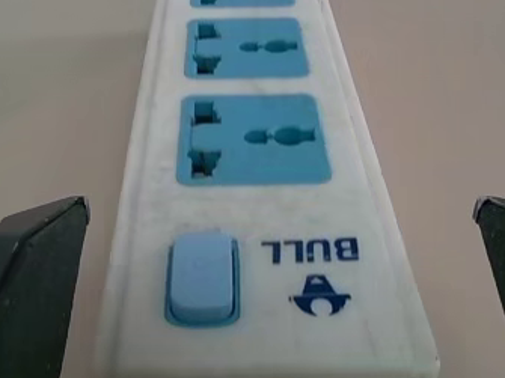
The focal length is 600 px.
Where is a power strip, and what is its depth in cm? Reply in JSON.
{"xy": [263, 333], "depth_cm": 9.7}
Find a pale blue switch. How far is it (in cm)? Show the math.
Location: (202, 259)
Opposite edges: (168, 278), (237, 278)
Apparent size = 237 - 168 = 69 px
Real size: about 1.2 cm
Distance from the camera = focal length * real size / apparent size = 600 * 1.2 / 69 = 10.4 cm
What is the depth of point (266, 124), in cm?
14.0
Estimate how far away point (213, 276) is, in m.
0.103
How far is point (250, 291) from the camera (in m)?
0.103
